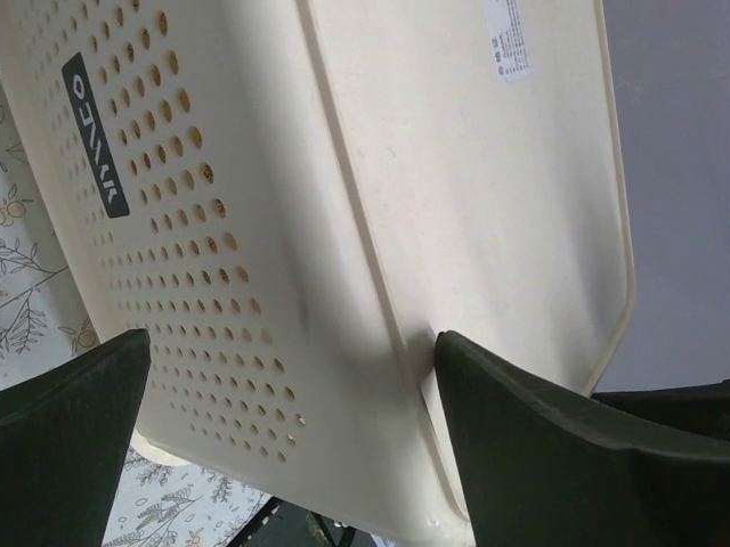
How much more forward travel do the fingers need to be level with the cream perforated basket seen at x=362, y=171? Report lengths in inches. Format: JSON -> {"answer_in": 0.8}
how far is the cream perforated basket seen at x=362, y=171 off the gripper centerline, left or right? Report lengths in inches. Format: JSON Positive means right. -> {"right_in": 0.7}
